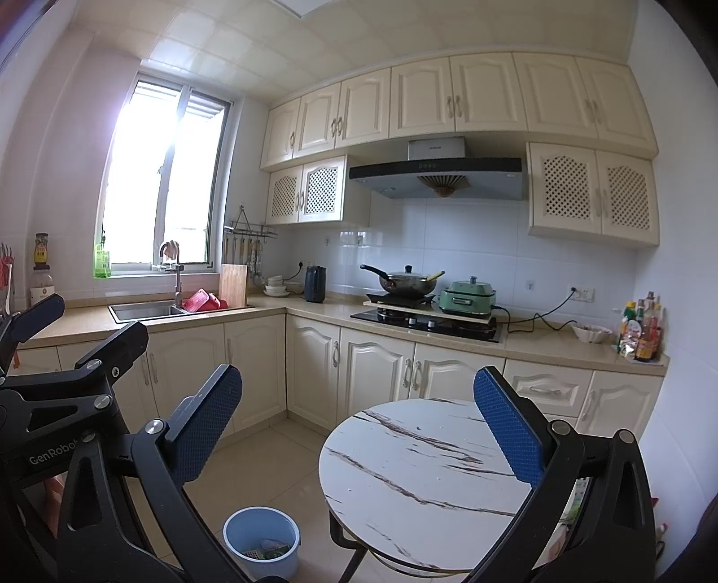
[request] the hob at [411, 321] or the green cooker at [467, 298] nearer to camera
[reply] the green cooker
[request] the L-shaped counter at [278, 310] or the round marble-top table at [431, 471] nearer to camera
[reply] the round marble-top table
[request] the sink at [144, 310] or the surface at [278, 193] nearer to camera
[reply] the sink at [144, 310]
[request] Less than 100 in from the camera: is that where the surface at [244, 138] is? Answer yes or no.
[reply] yes
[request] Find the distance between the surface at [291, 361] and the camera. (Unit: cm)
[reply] 159.0 cm
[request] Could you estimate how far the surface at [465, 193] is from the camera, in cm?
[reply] 144.9 cm
